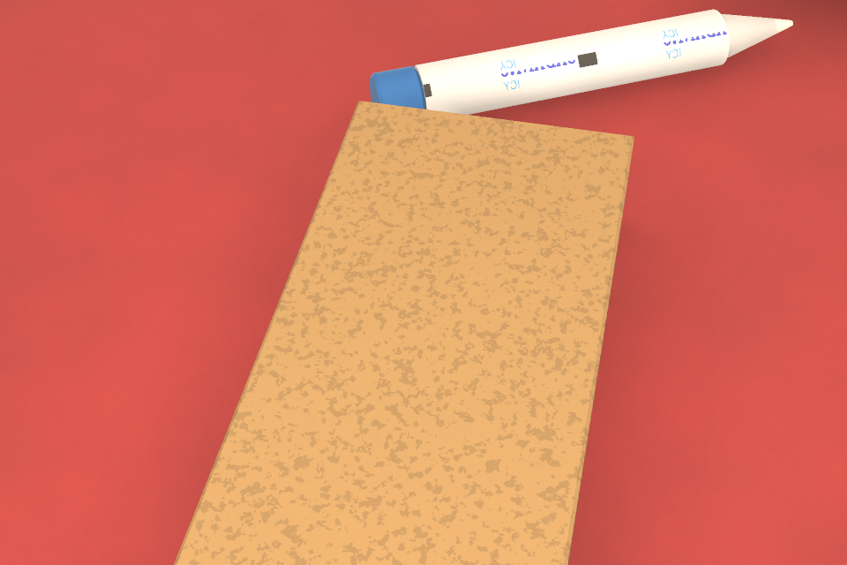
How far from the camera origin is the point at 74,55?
1.233 ft

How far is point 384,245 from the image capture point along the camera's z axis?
0.28 meters

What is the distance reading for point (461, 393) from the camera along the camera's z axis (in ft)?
0.81

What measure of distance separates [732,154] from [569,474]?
14.3cm

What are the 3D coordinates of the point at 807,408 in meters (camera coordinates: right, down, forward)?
(0.092, 0.030, 0.279)

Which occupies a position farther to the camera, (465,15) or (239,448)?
(465,15)

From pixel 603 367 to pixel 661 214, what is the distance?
57 millimetres

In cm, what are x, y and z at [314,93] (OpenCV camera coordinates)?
(-3.4, -5.8, 36.1)

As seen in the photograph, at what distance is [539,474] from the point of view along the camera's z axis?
0.23 m

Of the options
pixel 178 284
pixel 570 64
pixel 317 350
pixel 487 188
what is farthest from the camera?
pixel 570 64

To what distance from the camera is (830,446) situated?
0.893 feet

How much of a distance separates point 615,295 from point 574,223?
34 millimetres

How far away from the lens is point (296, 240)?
31.9 centimetres

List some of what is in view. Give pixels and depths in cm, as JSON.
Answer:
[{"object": "marker", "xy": [573, 64], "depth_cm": 34.5}]

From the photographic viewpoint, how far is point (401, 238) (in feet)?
0.91

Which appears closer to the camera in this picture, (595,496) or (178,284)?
(595,496)

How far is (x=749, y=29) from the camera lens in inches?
14.05

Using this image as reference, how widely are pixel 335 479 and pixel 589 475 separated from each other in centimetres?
6.6
